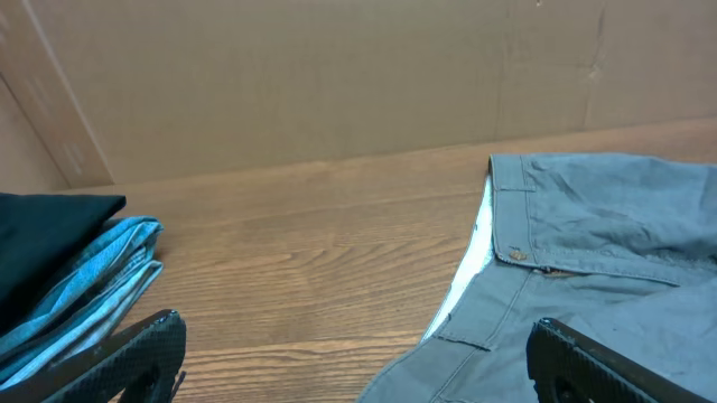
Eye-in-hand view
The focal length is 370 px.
In which direction and by how much should the end effector translate sideways to align with the grey fabric at (603, 264)?
Answer:
0.221 m to the right
What's the spacing between the jaw tips and the black garment at (50, 224)?
Answer:
about 0.359 m
Along the tool's pointing axis, how far past the tip is the grey fabric at (603, 264)?
Answer:
about 0.198 m
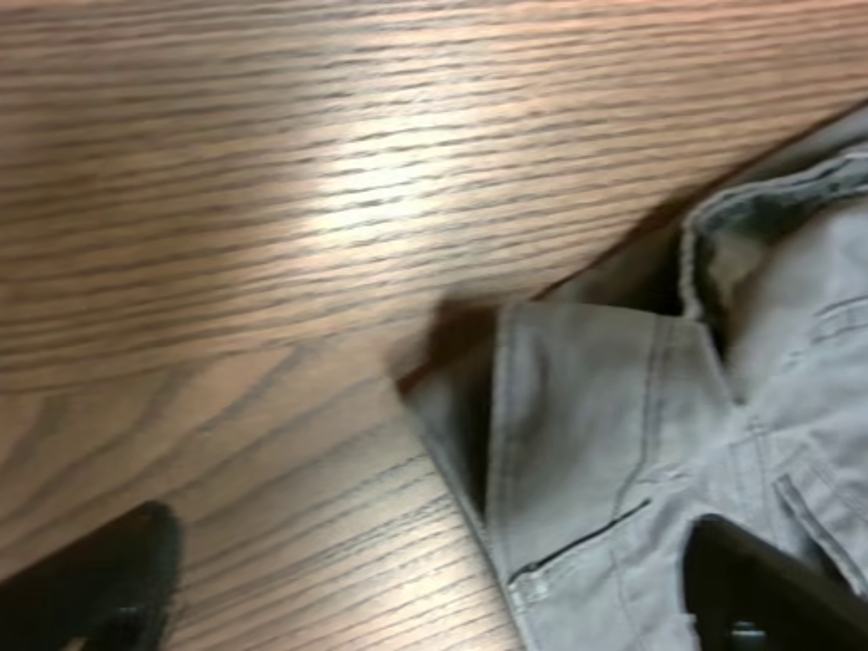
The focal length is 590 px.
In which direction and by how much should the end effector translate sideways to align with the grey fabric at (753, 377)?
Answer:
0.085 m to the right
Along the tool's pointing axis, how far past the tip is the grey fabric at (753, 377)?
Answer:
about 0.062 m
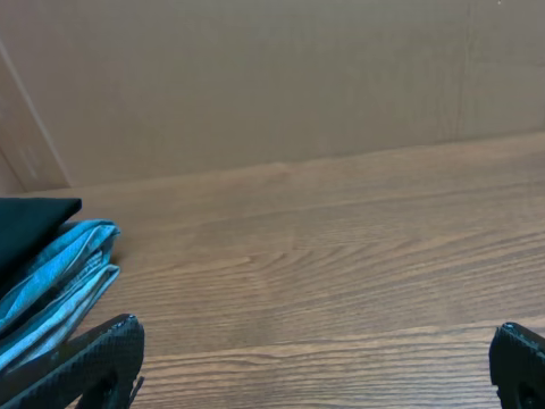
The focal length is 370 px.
In which direction and by how much should the end effector translate sideways to align with the black garment at (5, 226)?
Answer:
0.279 m to the left
Along the tool's pointing axis, how far past the tip is the black garment at (5, 226)?
Answer:
about 0.211 m
